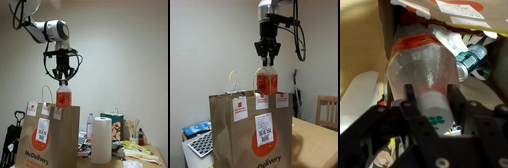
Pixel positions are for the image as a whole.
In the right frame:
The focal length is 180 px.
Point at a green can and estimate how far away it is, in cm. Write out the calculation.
Pixel: (471, 59)
Opposite edges: (461, 52), (475, 67)
Size in the image = √((475 - 461)² + (67 - 52)²) = 21 px
True size ≈ 5.2 cm
Depth = focal length × true size / size in the image = 180 × 5.2 / 21 = 44.6 cm
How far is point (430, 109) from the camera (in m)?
0.145
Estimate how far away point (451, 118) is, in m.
0.150
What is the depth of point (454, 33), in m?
0.418
